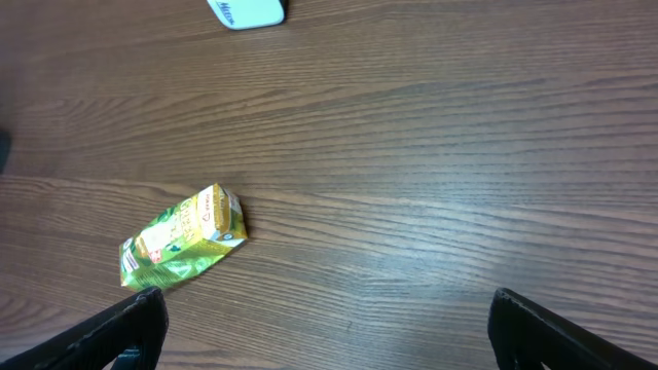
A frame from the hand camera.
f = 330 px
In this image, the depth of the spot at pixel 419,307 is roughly 28.4 cm.
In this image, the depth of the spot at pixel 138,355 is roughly 8.3 cm.
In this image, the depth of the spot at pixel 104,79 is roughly 49.2 cm.
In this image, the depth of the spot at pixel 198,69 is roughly 43.9 cm.
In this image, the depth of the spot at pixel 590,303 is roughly 25.0 cm.
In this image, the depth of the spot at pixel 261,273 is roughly 33.5 cm.
